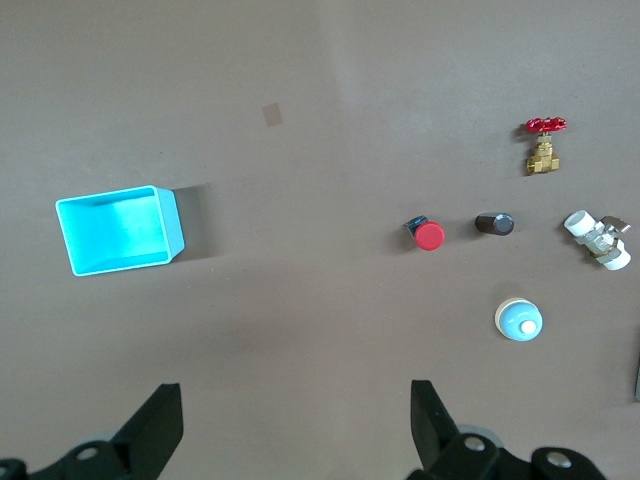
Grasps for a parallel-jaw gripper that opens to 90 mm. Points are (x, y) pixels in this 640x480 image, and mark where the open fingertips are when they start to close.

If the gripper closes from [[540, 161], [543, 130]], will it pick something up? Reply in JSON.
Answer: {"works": false, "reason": "too_narrow"}

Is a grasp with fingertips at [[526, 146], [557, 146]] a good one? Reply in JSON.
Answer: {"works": true}

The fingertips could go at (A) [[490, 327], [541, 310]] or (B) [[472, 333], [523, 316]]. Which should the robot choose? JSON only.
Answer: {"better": "A", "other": "finger_hits_object"}

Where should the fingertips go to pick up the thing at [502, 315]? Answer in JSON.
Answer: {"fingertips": [[497, 337], [533, 296]]}

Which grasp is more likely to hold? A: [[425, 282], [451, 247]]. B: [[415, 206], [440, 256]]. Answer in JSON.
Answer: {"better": "B", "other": "misses"}

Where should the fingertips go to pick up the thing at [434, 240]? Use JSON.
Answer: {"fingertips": [[413, 251], [436, 215]]}

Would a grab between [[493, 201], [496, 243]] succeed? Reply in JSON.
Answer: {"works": true}

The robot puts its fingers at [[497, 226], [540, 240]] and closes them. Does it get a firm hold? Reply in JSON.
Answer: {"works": false, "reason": "finger_hits_object"}

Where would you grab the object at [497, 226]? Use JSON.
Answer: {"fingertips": [[487, 240], [499, 205]]}

